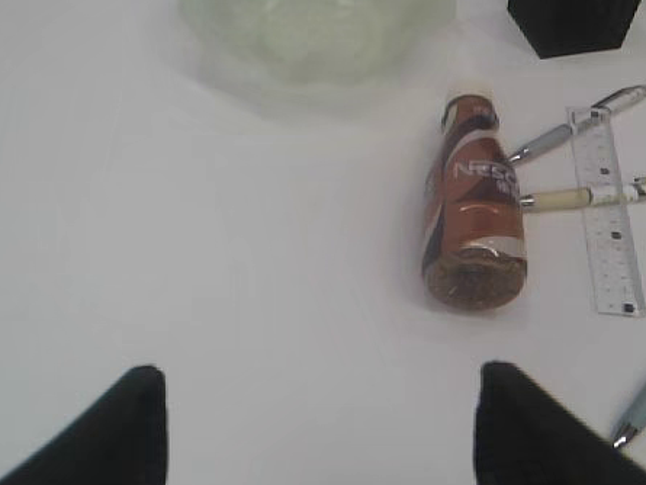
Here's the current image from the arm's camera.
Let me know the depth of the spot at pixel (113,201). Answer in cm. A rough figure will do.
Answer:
It's roughly 46cm from the lens.
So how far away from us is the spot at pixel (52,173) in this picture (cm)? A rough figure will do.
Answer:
Close to 47cm.
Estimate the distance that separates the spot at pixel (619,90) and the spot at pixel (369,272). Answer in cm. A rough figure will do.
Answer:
Just about 26cm.
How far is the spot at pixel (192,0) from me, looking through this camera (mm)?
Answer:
Approximately 525mm.
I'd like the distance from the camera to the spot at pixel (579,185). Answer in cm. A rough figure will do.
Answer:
About 48cm from the camera.
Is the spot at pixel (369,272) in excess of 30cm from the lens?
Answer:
Yes
